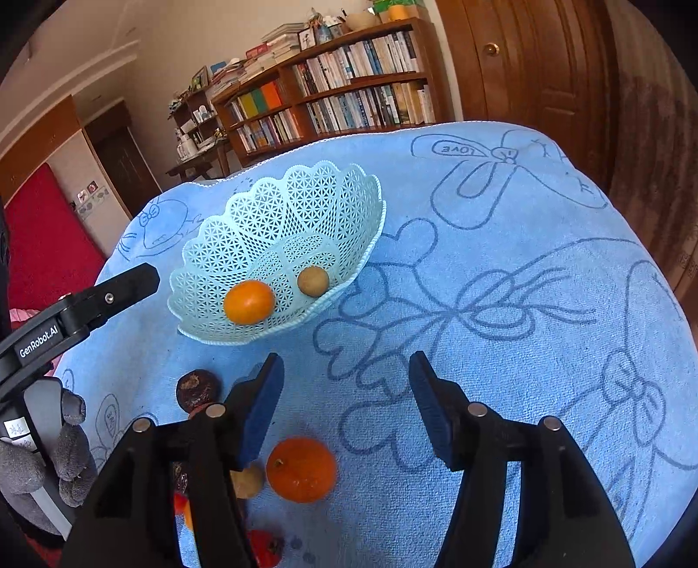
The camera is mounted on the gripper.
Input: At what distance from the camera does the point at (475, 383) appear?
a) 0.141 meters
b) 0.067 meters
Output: a) 0.141 meters
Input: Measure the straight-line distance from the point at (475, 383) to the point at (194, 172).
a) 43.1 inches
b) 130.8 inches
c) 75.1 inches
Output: b) 130.8 inches
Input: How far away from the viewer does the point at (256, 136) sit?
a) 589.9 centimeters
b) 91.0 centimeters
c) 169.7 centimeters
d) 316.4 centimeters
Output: c) 169.7 centimeters
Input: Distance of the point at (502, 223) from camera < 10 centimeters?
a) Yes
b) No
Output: b) No
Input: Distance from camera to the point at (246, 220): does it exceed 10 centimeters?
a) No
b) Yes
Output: b) Yes
